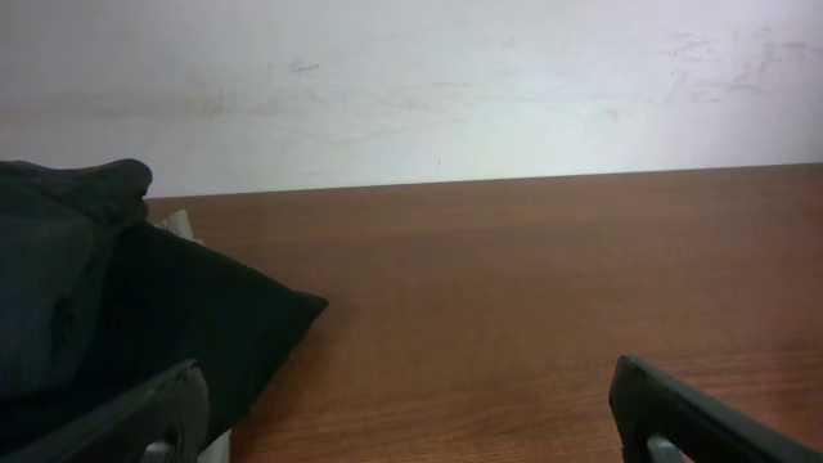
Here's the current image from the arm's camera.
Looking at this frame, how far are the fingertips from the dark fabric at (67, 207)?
10.5 in.
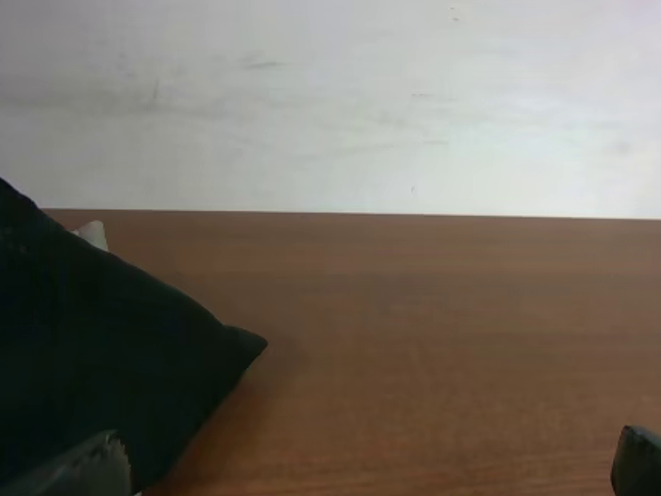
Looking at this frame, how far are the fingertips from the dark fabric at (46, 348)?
8.7 in.
